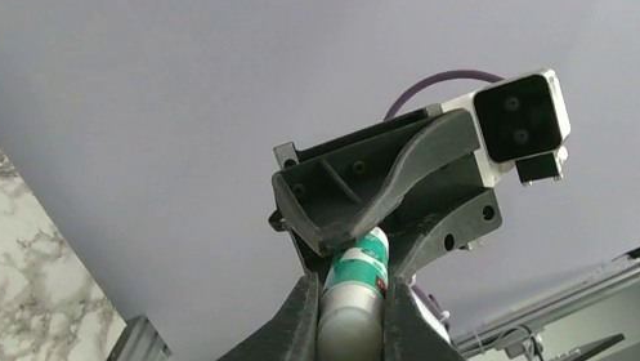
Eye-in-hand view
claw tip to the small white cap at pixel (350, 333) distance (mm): 29
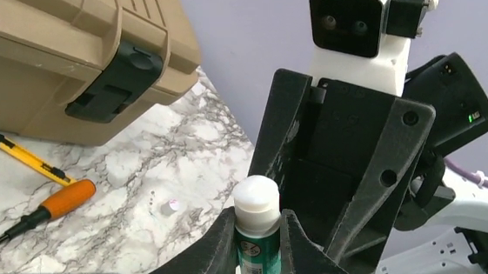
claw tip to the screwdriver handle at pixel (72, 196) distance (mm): 333
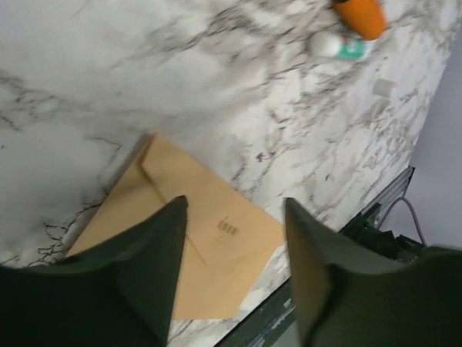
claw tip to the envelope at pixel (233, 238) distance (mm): 111
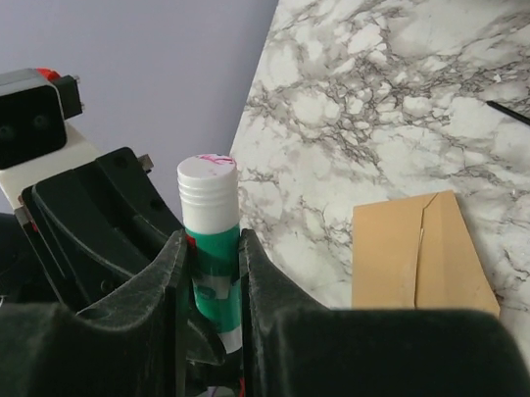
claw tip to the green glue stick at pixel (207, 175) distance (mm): 36
